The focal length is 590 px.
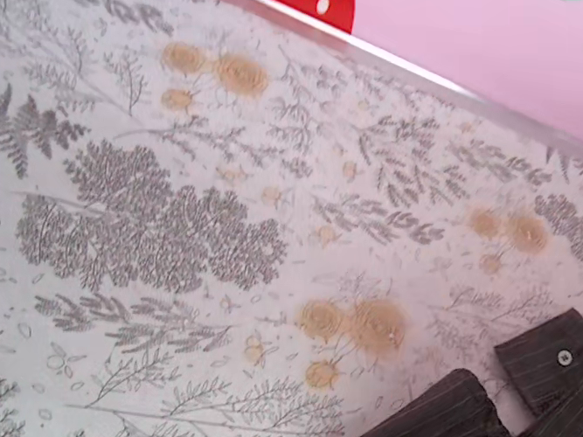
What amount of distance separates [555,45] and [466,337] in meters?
0.27

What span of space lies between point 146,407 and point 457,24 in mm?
384

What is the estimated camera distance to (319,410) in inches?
15.16

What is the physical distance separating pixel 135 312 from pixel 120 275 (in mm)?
25

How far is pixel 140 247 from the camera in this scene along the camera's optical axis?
0.43 metres

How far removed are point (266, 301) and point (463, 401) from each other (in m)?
0.15

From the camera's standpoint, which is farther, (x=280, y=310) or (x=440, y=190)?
(x=440, y=190)

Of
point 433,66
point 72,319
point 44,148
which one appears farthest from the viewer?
point 433,66

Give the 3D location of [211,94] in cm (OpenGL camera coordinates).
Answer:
(-5.1, 8.2, -51.1)

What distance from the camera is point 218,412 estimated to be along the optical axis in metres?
0.38

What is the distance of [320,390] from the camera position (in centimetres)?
39.2

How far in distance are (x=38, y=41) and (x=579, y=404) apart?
1.476 feet

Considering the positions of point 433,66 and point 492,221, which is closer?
point 492,221

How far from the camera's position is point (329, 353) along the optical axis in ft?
1.34

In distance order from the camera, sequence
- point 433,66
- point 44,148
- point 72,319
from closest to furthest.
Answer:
point 72,319 < point 44,148 < point 433,66

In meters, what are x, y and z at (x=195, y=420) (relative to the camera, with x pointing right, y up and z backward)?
(-0.056, -0.114, -0.374)

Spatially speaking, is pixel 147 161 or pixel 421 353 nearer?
pixel 421 353

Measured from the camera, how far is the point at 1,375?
1.243 feet

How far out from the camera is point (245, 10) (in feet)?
1.85

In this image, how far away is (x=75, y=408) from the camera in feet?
1.22

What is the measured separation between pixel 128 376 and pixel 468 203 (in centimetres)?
28.5

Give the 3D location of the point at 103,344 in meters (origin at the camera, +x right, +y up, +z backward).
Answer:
(-0.105, -0.073, -0.394)

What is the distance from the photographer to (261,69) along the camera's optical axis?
534 mm
